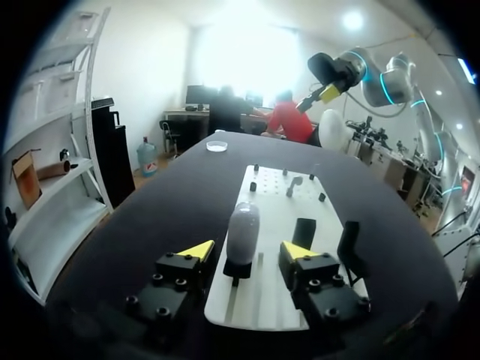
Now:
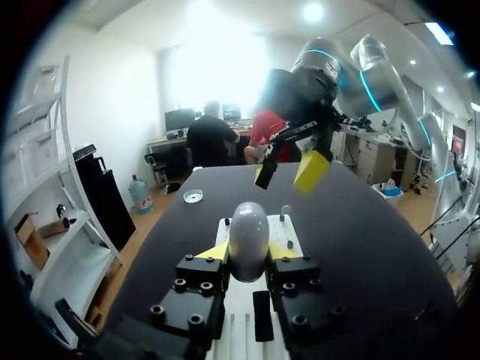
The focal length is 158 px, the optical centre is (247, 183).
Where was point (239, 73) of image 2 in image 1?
[269, 62]
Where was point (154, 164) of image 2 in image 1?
[168, 131]
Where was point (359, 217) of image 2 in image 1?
[377, 197]
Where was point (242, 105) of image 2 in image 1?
[264, 94]
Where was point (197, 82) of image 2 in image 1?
[226, 62]
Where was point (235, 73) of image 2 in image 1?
[266, 62]
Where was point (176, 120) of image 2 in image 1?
[198, 95]
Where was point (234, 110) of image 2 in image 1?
[257, 96]
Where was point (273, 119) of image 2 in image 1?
[293, 111]
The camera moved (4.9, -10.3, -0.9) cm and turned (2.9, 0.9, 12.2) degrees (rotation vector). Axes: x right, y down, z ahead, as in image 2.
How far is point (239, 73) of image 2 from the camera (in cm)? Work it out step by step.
Same point in image 1: (269, 62)
Lens distortion: too large to triangulate
Depth ≈ 224.1 cm
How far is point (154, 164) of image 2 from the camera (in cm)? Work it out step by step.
Same point in image 1: (168, 131)
Lens distortion: too large to triangulate
Depth ≈ 190.3 cm
